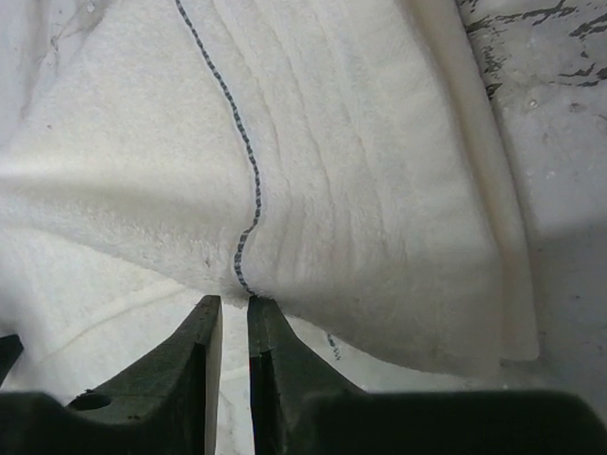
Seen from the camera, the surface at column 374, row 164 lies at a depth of 135 mm.
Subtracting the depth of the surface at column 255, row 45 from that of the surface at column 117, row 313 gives 109 mm.
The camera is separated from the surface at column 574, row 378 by 121 mm.
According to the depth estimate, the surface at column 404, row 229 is 135 mm from the camera.
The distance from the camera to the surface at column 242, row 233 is 168 mm.
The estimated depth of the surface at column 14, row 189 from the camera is 257 mm.
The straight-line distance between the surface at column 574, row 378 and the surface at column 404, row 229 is 53 mm.
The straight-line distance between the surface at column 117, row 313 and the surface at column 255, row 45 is 171 mm.
